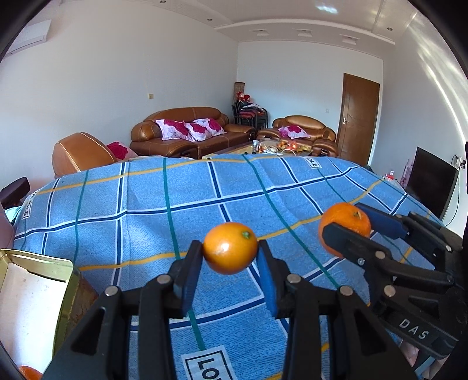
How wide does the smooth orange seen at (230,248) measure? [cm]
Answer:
3.5 centimeters
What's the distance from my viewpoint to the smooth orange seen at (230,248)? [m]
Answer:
0.101 meters
